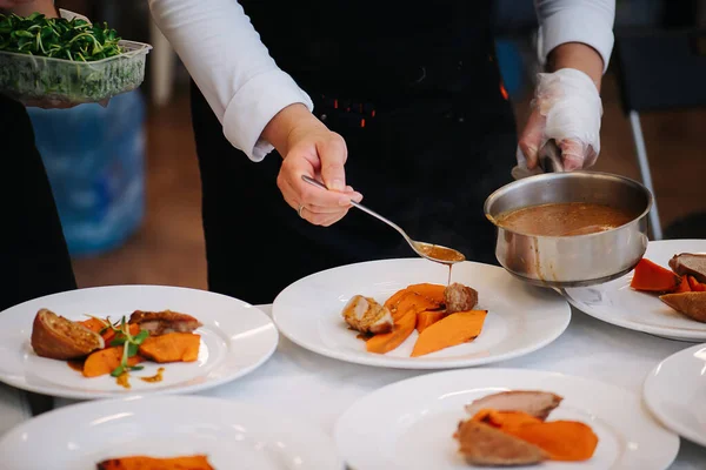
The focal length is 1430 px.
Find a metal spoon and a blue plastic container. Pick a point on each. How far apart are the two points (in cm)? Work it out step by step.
Metal spoon: pixel (415, 246), depth ≈ 147.3 cm
Blue plastic container: pixel (95, 169), depth ≈ 295.3 cm
Offset in the image plane ≈ 61.6 cm
Depth offset = 295.3 − 147.3 = 148.0 cm
Distance = √(offset in the image plane² + depth offset²) = √(61.6² + 148.0²) = 160.3 cm
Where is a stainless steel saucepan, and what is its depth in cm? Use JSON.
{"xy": [577, 247], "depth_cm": 134.9}
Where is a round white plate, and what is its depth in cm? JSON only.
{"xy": [385, 277], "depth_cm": 150.3}
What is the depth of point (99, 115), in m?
2.95
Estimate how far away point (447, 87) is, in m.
1.75
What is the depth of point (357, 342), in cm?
136.1
